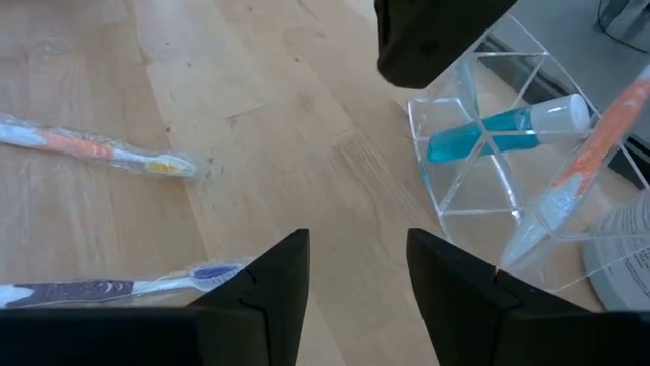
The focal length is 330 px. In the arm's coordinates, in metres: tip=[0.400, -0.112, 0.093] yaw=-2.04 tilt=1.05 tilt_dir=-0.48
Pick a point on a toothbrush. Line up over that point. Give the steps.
Toothbrush: pixel (559, 201)
Going straight down, the gripper lands at: (343, 323)
Gap right in the image ≈ 0.105 m
Gap up in the image ≈ 0.041 m
Image right, in the arm's axes = (cos(yaw), sin(yaw)) = (cos(-2.04), sin(-2.04)) = (-0.452, -0.892)
Image up, in the arm's axes = (-sin(yaw), cos(yaw)) = (0.892, -0.452)
Move = gap right * image right + gap up * image up = 0.105 * (-0.452, -0.892) + 0.041 * (0.892, -0.452) = (-0.011, -0.112) m
Target = tip + move = (0.400, -0.112) + (-0.011, -0.112) = (0.389, -0.224) m
Length of the move = sqrt((-0.011)^2 + (-0.112)^2) = 0.113 m
Lined up to begin with (within 0.02 m)? 0.113 >= 0.02, so no
